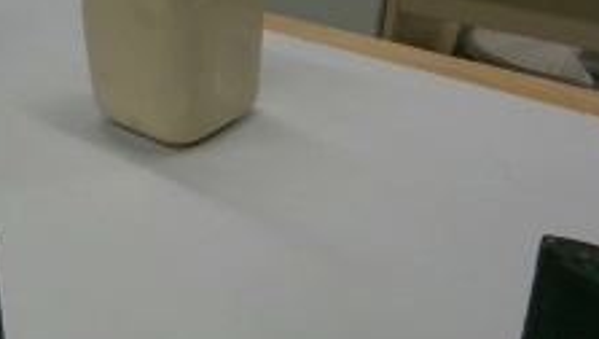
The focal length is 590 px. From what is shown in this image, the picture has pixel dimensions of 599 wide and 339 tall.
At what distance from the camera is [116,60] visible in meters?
0.305

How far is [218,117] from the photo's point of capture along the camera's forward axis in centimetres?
32.6

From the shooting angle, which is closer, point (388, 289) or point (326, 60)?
point (388, 289)

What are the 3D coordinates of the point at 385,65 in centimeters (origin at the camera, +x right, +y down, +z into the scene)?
(5.9, -7.3, 44.2)

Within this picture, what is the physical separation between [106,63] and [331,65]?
0.586 ft

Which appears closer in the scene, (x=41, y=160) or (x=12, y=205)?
(x=12, y=205)

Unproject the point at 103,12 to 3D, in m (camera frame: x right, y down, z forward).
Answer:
(-0.100, -0.081, 0.295)

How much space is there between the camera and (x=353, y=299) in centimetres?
23.4

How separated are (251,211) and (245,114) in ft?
0.330

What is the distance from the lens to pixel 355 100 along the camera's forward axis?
0.390m

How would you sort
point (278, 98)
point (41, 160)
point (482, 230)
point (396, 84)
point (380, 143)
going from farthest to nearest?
point (396, 84)
point (278, 98)
point (380, 143)
point (41, 160)
point (482, 230)

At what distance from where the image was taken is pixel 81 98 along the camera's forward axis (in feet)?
1.208

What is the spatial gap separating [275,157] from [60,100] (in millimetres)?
151

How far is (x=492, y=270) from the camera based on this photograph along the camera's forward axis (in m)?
0.257

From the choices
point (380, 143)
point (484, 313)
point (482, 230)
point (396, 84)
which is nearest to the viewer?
point (484, 313)

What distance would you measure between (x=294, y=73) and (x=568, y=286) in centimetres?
34.3

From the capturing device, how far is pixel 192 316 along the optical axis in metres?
0.217

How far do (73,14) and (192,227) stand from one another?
0.330 metres

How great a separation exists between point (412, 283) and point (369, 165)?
0.301 feet

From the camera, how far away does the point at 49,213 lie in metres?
0.263

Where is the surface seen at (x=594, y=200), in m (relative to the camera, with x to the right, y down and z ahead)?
(0.142, 0.016, 0.309)

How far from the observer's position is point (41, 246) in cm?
24.3

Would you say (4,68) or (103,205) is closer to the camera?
(103,205)
